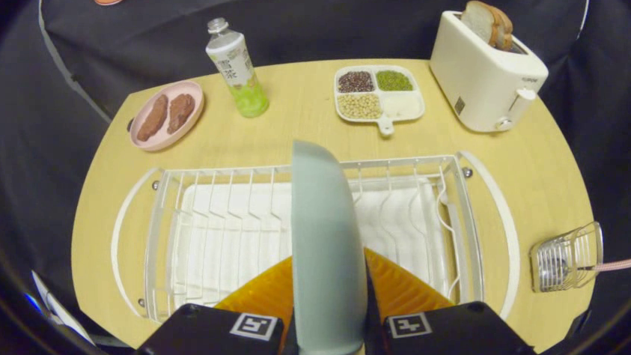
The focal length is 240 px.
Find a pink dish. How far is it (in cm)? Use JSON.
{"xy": [167, 115], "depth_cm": 47.2}
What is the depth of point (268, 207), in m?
0.330
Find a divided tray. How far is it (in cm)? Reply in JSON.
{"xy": [379, 94], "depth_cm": 45.9}
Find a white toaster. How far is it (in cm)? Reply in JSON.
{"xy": [486, 82], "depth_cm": 29.8}
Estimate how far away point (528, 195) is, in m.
0.321
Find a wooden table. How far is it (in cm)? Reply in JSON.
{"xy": [299, 130], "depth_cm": 42.6}
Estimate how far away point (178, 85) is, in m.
0.512
